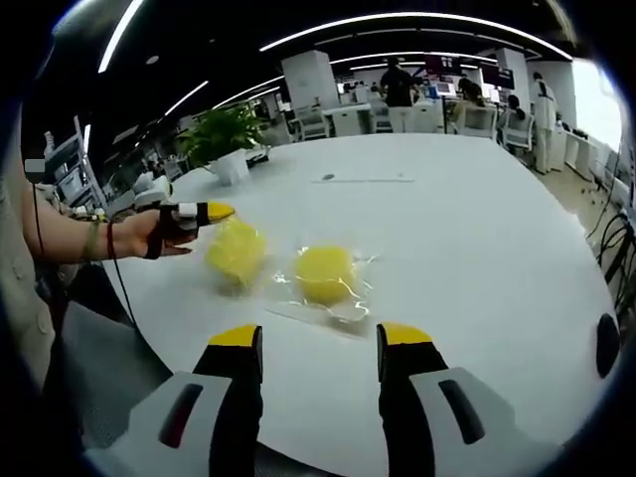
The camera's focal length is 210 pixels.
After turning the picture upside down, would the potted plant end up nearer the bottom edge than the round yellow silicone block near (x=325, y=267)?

Yes.

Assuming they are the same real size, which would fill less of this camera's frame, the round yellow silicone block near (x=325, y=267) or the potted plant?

The potted plant.

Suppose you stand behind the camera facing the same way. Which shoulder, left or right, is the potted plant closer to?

Left.

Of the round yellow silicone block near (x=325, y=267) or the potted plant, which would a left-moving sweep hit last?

The potted plant.

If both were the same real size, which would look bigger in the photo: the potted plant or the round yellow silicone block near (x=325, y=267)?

The round yellow silicone block.

